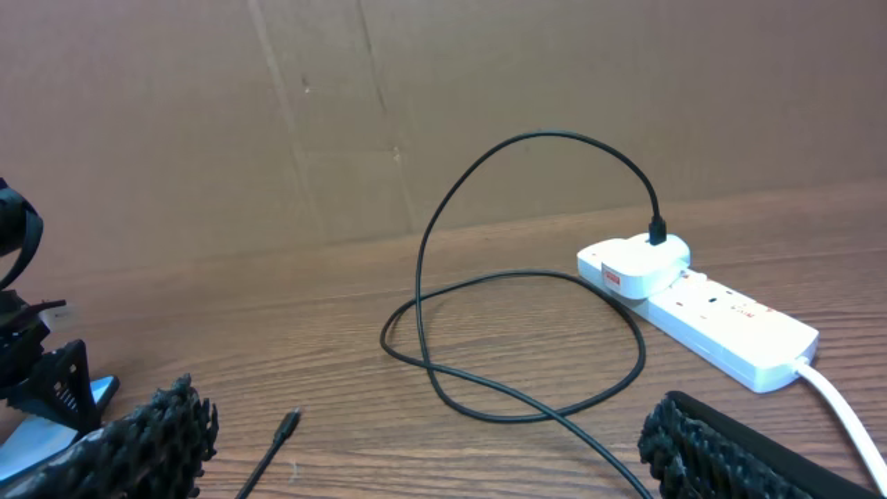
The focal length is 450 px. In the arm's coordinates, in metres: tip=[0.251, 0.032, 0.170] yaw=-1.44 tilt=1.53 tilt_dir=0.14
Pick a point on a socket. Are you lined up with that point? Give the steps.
Socket: at (714, 312)
Where the gripper would land if lowered straight down: below the image
Offset right in the image ≈ 0.179 m
Offset up in the image ≈ 0.213 m
Image right, in the arm's axes = (cos(yaw), sin(yaw)) = (cos(-1.44), sin(-1.44)) = (0.130, -0.991)
Image up, in the arm's axes = (-sin(yaw), cos(yaw)) = (0.991, 0.130)
Move = offset right × image right + offset up × image up = 0.179 × (0.130, -0.991) + 0.213 × (0.991, 0.130) = (0.234, -0.150) m
Goal = tip + move = (0.251, 0.032) + (0.234, -0.150) = (0.485, -0.118) m
Length of the move = √(0.234² + (-0.150)²) = 0.278 m
Lined up (within 0.02 m)? 0.278 ≥ 0.02, so no
